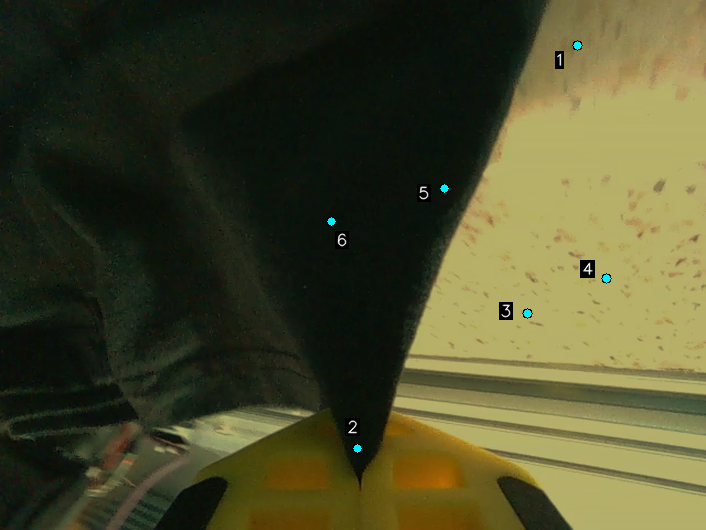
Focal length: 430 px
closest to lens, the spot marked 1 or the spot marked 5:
The spot marked 1.
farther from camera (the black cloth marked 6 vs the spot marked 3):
The spot marked 3.
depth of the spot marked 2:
3 in.
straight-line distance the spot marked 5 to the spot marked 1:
2 in.
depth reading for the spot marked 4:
6 in.
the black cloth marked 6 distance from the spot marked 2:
3 in.
